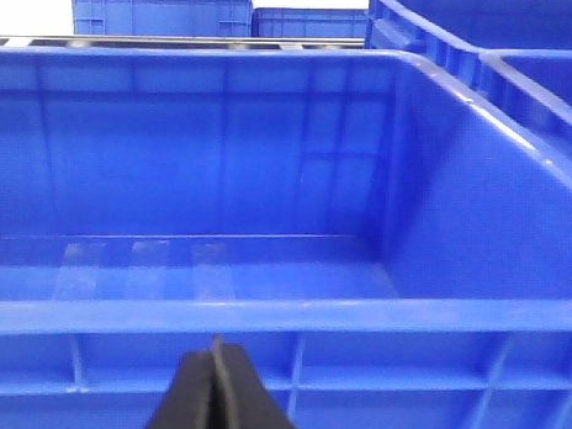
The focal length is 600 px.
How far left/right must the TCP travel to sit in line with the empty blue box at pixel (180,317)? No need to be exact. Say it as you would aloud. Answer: Nine millimetres left
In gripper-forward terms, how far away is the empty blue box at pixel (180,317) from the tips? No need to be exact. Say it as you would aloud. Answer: Fifty-four millimetres
